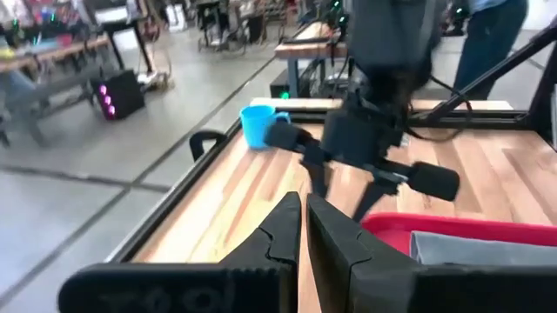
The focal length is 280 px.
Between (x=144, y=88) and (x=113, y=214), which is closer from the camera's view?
(x=113, y=214)

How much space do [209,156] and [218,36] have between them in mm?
5697

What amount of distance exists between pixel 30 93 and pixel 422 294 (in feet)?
13.415

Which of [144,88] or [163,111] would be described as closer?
[163,111]

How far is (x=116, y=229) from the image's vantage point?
1.785 m

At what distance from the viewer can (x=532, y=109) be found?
0.632 meters

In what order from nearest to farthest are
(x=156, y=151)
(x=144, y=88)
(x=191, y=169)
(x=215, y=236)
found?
(x=215, y=236), (x=191, y=169), (x=156, y=151), (x=144, y=88)

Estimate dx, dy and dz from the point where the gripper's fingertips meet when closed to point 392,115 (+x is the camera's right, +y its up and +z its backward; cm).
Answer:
(8.5, 5.6, -12.9)

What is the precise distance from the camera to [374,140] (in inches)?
8.76

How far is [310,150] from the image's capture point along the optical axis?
28.4cm

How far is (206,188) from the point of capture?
1.952 ft

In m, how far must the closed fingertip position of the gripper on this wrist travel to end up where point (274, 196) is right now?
0.442

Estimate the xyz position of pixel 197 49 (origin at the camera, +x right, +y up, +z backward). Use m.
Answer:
(-1.758, 2.347, -5.998)

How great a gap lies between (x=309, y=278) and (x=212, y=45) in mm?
6156

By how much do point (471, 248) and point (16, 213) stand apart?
2743 millimetres

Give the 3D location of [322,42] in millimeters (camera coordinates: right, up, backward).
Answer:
(263, 730, -1757)

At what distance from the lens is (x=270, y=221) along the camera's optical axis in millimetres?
79

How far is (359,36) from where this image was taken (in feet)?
0.679

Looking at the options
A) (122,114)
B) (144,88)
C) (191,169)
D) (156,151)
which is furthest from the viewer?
(144,88)

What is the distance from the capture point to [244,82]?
4045mm

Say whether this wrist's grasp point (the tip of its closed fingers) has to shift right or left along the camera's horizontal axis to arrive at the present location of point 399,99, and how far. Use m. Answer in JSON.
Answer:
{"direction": "right", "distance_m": 0.094}

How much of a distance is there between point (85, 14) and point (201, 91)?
180.9 centimetres

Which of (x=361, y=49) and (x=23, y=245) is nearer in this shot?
(x=361, y=49)

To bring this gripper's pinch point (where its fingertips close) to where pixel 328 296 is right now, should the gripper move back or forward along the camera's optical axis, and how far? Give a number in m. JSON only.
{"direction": "back", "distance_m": 0.036}

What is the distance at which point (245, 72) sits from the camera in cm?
444.4

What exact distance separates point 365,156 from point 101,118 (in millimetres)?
4015

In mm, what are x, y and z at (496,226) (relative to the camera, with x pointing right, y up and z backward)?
(321, -100, -414)
